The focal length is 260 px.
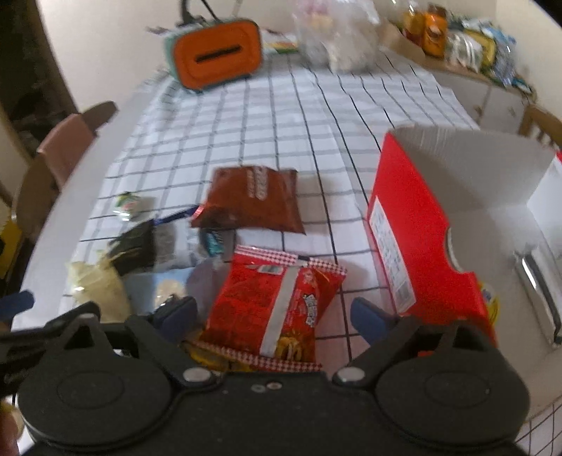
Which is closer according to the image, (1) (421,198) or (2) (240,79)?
(1) (421,198)

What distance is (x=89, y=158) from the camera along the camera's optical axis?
397 mm

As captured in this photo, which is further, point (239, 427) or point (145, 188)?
point (145, 188)

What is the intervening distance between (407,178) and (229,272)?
0.560 ft

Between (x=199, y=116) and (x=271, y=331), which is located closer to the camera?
(x=271, y=331)

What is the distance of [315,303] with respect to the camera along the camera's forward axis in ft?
0.603

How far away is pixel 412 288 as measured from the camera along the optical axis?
6.61 inches

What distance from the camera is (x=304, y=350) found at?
16.4 centimetres

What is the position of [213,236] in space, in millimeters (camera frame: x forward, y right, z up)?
(247, -61, 2)

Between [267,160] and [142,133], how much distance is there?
0.265m

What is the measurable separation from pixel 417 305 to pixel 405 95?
1.521 feet

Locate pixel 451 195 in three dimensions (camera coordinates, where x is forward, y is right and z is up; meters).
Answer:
(0.227, 0.183, 0.045)

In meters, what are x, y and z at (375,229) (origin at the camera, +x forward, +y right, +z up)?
(0.232, 0.092, 0.009)

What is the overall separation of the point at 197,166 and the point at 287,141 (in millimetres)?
128

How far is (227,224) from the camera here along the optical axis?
0.250 meters

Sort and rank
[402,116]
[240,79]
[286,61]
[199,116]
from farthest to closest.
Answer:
1. [286,61]
2. [240,79]
3. [199,116]
4. [402,116]

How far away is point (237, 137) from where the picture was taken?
36.2cm

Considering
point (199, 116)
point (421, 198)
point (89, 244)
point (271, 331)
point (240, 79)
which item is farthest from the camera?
point (240, 79)

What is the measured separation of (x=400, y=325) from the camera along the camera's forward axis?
3.17 inches

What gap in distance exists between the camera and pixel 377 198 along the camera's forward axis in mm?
215

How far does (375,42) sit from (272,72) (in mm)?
251

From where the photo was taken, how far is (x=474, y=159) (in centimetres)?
19.2
